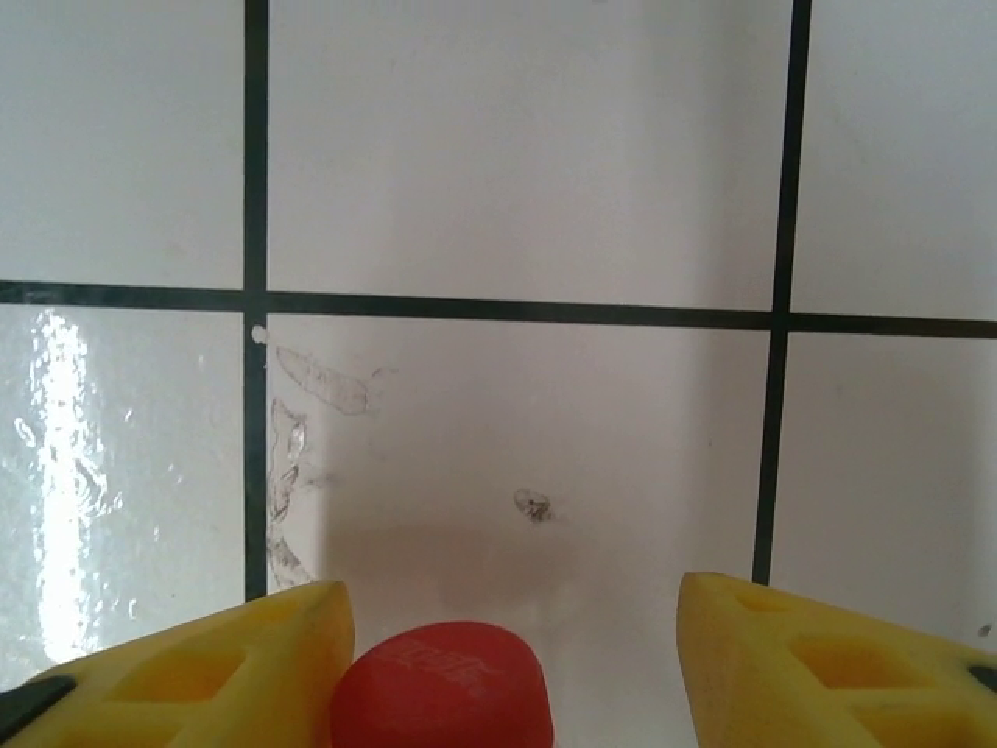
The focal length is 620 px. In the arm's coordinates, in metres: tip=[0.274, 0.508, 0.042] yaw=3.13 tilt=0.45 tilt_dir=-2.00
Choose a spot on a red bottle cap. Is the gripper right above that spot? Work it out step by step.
Red bottle cap: at (440, 686)
Spot straight below the gripper: (511, 607)
Error right in the picture ≈ -0.012 m
Error up in the picture ≈ -0.004 m
Picture right, in the arm's axes = (cos(yaw), sin(yaw)) = (cos(3.13), sin(3.13)) = (-1.000, 0.012)
Picture up, in the arm's axes = (-sin(yaw), cos(yaw)) = (-0.012, -1.000)
Move = error right × picture right + error up × picture up = -0.012 × (-1.000, 0.012) + (-0.004) × (-0.012, -1.000) = (0.012, 0.004) m
Target = tip + move = (0.274, 0.508) + (0.012, 0.004) = (0.286, 0.512) m
Distance to move = √(0.012² + 0.004²) = 0.013 m
Lined up (within 0.02 m)? 0.013 < 0.02, so yes
